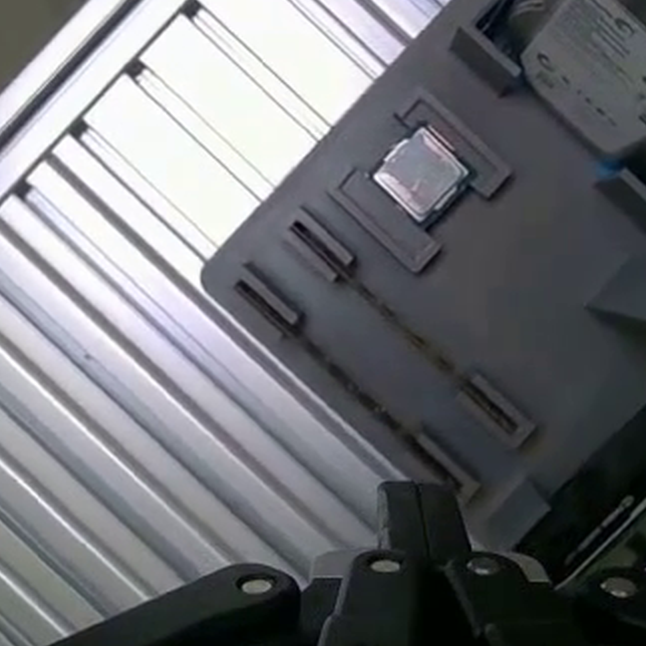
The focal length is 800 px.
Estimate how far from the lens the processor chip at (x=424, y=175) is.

The range from the camera to the processor chip at (x=424, y=175) is 35.8 cm.

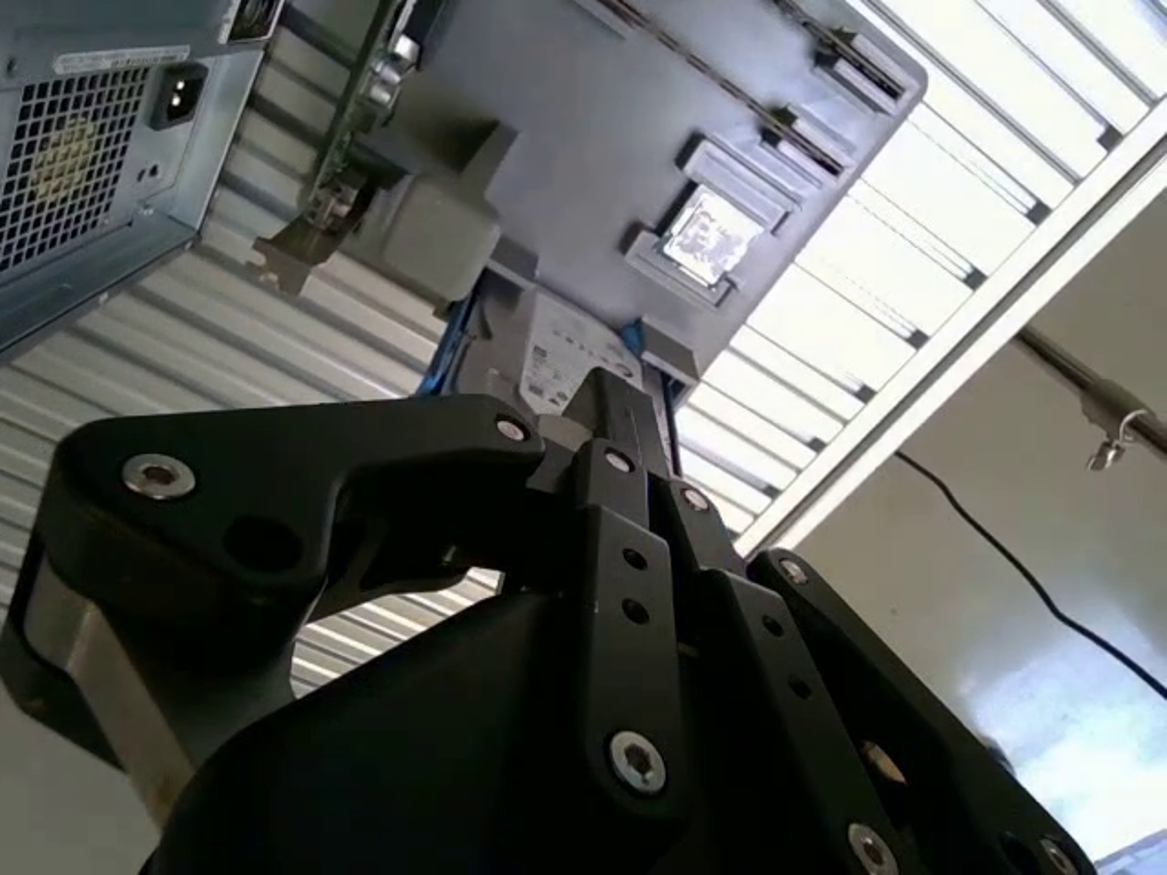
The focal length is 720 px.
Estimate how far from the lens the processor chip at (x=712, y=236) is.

The range from the camera to the processor chip at (x=712, y=236) is 33.3 cm.

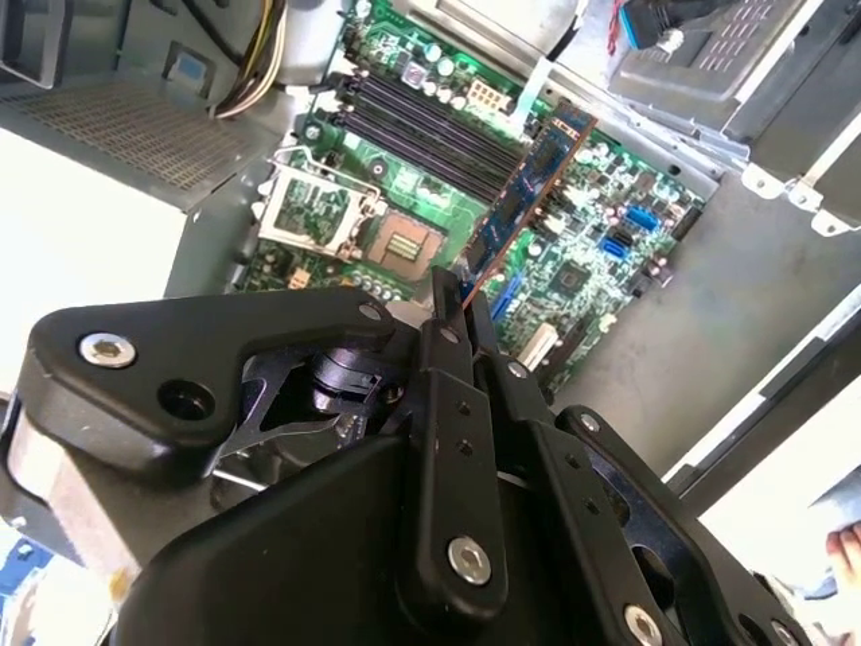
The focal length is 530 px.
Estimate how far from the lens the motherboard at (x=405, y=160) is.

The range from the camera to the motherboard at (x=405, y=160) is 31.9 cm.

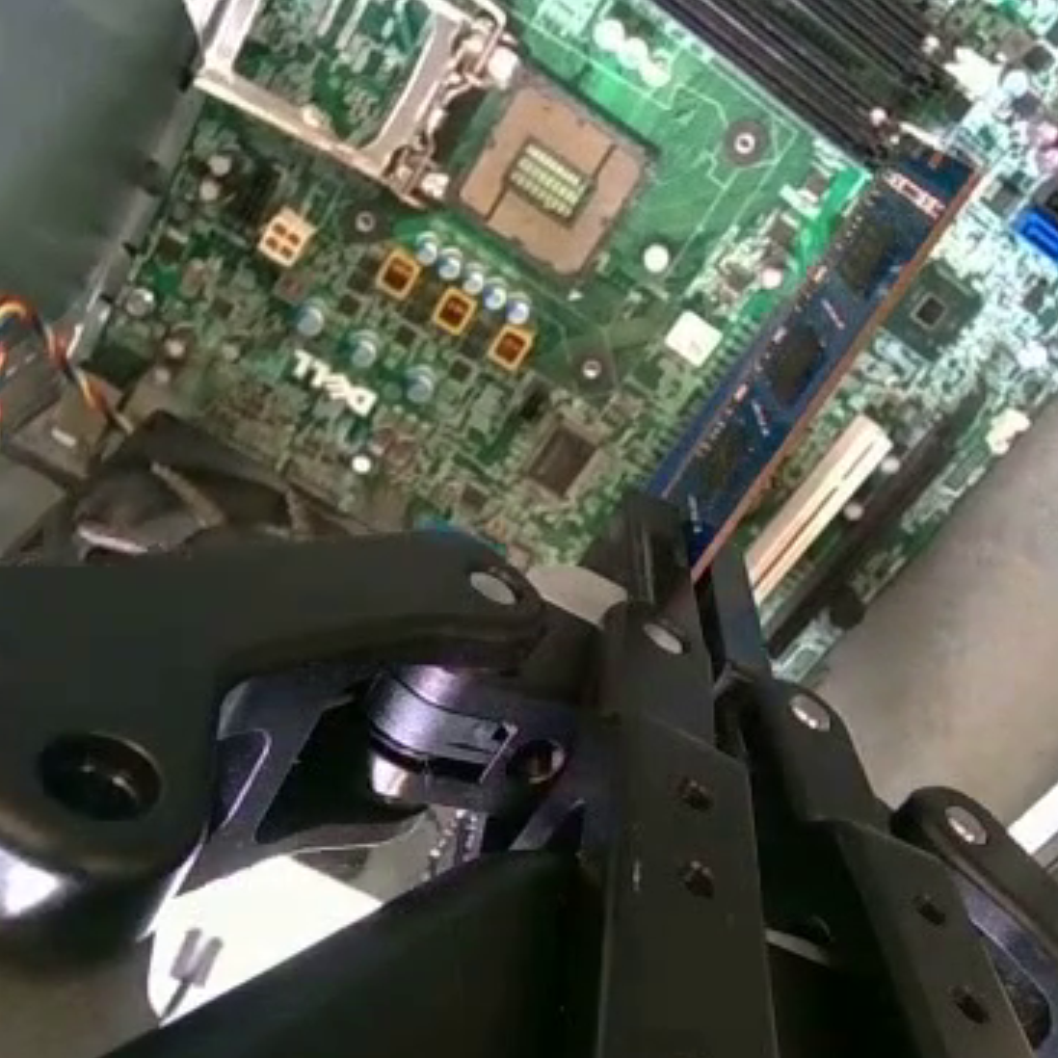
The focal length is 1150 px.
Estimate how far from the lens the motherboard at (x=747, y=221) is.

The range from the camera to the motherboard at (x=747, y=221) is 31.7 cm.

